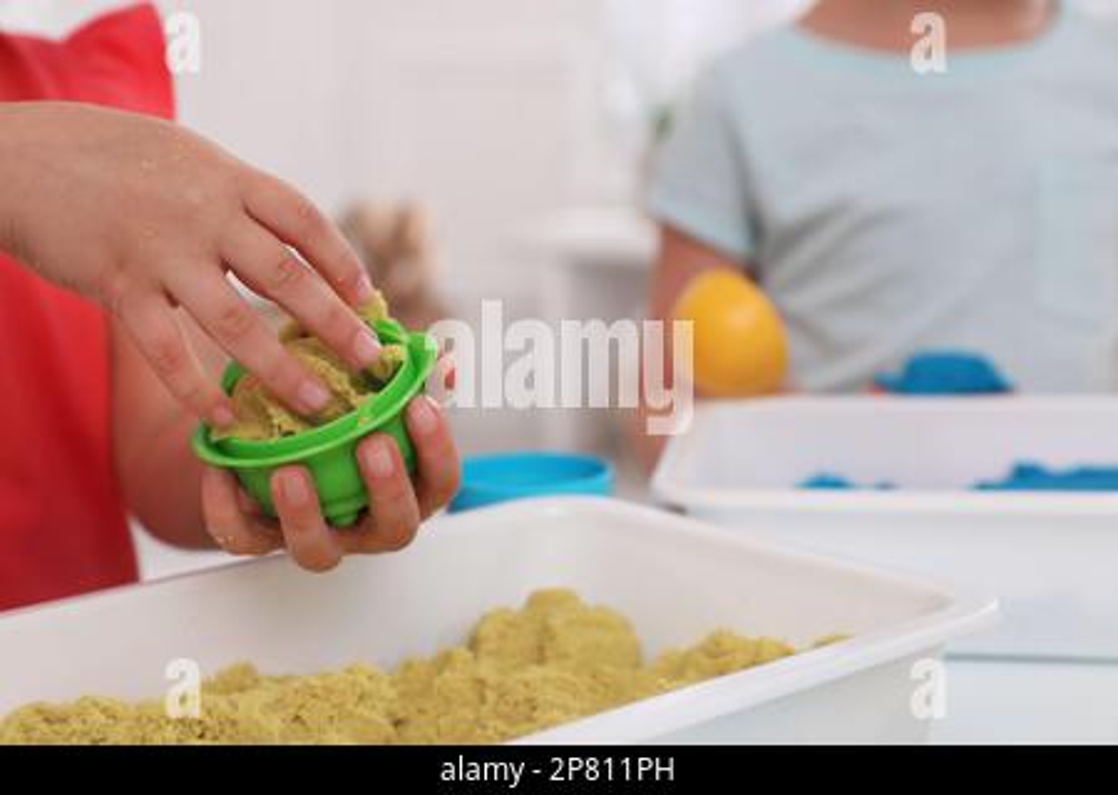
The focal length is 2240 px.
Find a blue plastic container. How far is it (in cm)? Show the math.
Pixel: (530, 478)
Edges: (463, 483), (612, 470)
Size in the image = √((612 − 463)² + (483 − 470)²) = 150 px
True size ≈ 6.9 cm
Distance from the camera = focal length × true size ÷ size in the image = 2240 × 6.9 ÷ 150 = 103.0 cm
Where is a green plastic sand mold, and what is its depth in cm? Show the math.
Pixel: (331, 436)
Edges: (244, 485), (438, 356)
Size in the image = √((438 − 244)² + (485 − 356)²) = 233 px
True size ≈ 8.4 cm
Distance from the camera = focal length × true size ÷ size in the image = 2240 × 8.4 ÷ 233 = 80.8 cm
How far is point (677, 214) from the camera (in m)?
1.407
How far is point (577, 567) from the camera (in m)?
0.936
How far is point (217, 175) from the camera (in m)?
0.760
